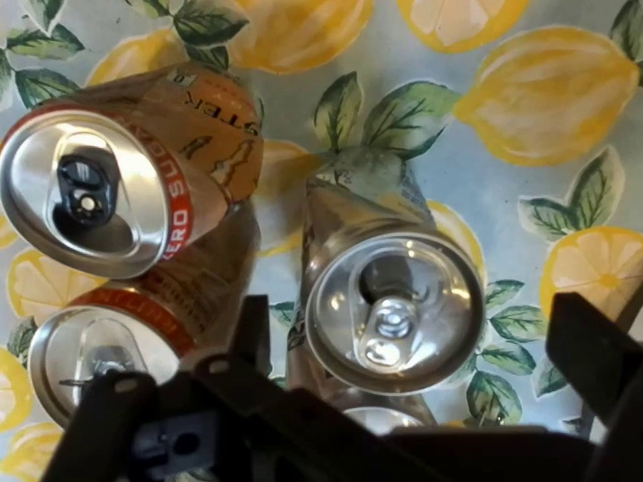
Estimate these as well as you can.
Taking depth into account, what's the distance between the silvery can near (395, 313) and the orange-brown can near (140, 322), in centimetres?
Approximately 7.5 cm.
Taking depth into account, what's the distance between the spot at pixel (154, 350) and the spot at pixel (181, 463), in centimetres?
Approximately 5.0 cm.
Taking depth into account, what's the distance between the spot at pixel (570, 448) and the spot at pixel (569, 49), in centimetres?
Approximately 23.9 cm.
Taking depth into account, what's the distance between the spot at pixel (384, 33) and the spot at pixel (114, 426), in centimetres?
Approximately 23.5 cm.
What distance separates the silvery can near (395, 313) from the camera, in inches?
Approximately 6.0 in.
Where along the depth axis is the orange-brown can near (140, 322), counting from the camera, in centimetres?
Approximately 15.4 cm.
